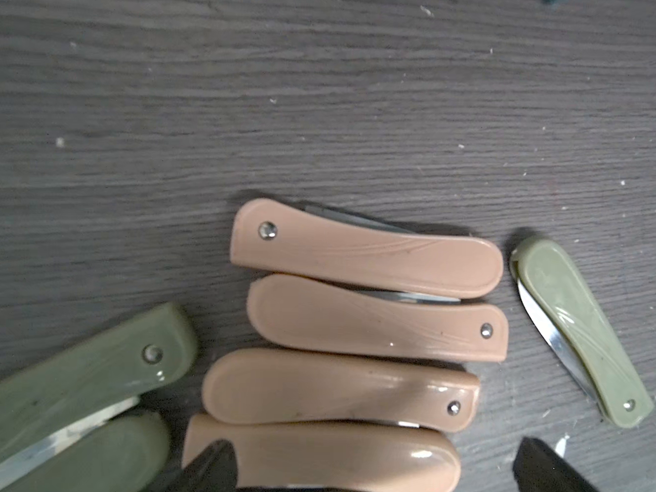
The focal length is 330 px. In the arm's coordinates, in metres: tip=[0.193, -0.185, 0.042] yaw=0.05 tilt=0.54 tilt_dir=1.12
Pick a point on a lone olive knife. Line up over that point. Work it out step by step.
Lone olive knife: pixel (580, 331)
Going straight down, the gripper lands at: (352, 423)
Error right in the image: about 0.097 m
Error up in the image: about 0.026 m
Image right, in the arm's axes = (cos(yaw), sin(yaw)) = (cos(0.05), sin(0.05)) = (0.999, 0.050)
Image up, in the arm's axes = (-sin(yaw), cos(yaw)) = (-0.050, 0.999)
Move = error right * image right + error up * image up = 0.097 * (0.999, 0.050) + 0.026 * (-0.050, 0.999) = (0.096, 0.031) m
Target = tip + move = (0.193, -0.185) + (0.096, 0.031) = (0.289, -0.154) m
Length of the move = sqrt(0.096^2 + 0.031^2) = 0.101 m
Lined up before moving (within 0.02 m)? 0.101 >= 0.02, so no
